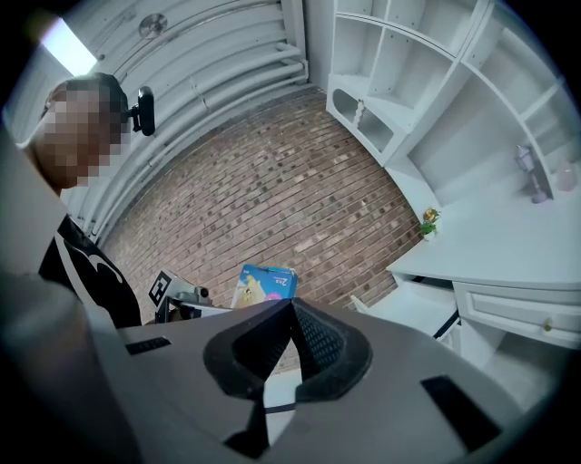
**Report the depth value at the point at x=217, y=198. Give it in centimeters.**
roughly 94.4 cm

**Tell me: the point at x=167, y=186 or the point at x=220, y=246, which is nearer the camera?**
the point at x=220, y=246

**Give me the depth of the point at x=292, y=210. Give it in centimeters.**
roughly 87.2 cm

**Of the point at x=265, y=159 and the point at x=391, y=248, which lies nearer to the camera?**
the point at x=391, y=248

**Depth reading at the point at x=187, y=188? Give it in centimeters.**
roughly 99.9 cm

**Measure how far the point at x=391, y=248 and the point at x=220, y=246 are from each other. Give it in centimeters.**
roughly 113.7 cm

